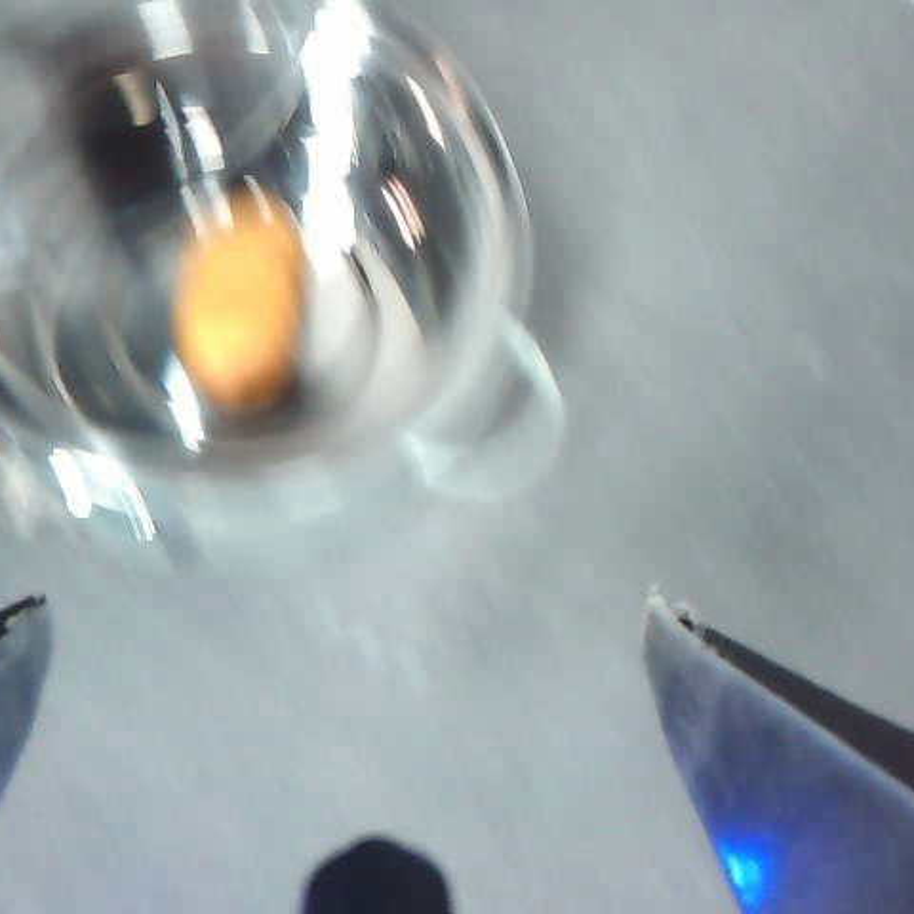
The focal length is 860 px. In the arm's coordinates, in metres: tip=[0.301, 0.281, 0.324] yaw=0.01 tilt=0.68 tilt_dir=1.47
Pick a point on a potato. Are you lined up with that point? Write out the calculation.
Potato: pixel (240, 307)
Where the gripper would land, going straight down: (305, 692)
Offset right in the picture ≈ -0.036 m
Offset up in the picture ≈ 0.161 m
Picture right, in the arm's axes = (cos(yaw), sin(yaw)) = (cos(0.01), sin(0.01)) = (1.000, 0.010)
Picture up, in the arm's axes = (-sin(yaw), cos(yaw)) = (-0.010, 1.000)
Move = offset right × picture right + offset up × picture up = -0.036 × (1.000, 0.010) + 0.161 × (-0.010, 1.000) = (-0.038, 0.161) m
Goal = tip + move = (0.301, 0.281) + (-0.038, 0.161) = (0.263, 0.442) m
Length of the move = √((-0.038)² + 0.161²) = 0.165 m
Lined up (within 0.02 m)? 0.165 ≥ 0.02, so no
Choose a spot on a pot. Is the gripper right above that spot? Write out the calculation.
Pot: pixel (389, 381)
Where the gripper would land, going straight down: (305, 692)
Offset right in the picture ≈ 0.036 m
Offset up in the picture ≈ 0.150 m
Picture right, in the arm's axes = (cos(yaw), sin(yaw)) = (cos(0.01), sin(0.01)) = (1.000, 0.010)
Picture up, in the arm's axes = (-sin(yaw), cos(yaw)) = (-0.010, 1.000)
Move = offset right × picture right + offset up × picture up = 0.036 × (1.000, 0.010) + 0.150 × (-0.010, 1.000) = (0.034, 0.150) m
Goal = tip + move = (0.301, 0.281) + (0.034, 0.150) = (0.335, 0.431) m
Length of the move = √(0.034² + 0.150²) = 0.154 m
Lined up (within 0.02 m)? 0.154 ≥ 0.02, so no
